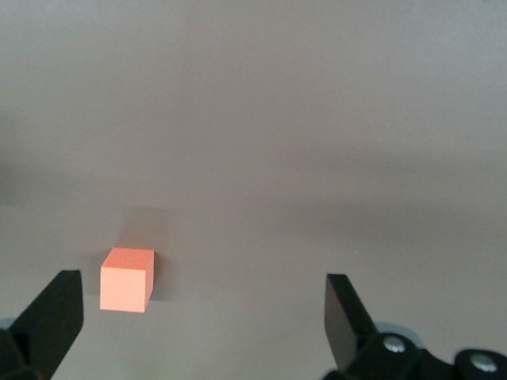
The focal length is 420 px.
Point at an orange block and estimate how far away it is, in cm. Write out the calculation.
Location: (128, 267)
Edge pixels: (124, 311), (129, 248)
Span in the image = √((129 - 124)² + (311 - 248)²) = 63 px
Real span ≈ 8.4 cm
Distance = focal length × real span / span in the image = 420 × 8.4 / 63 = 56.0 cm
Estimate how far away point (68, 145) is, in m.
0.572
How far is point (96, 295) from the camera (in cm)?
61.8
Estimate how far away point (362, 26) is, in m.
0.543
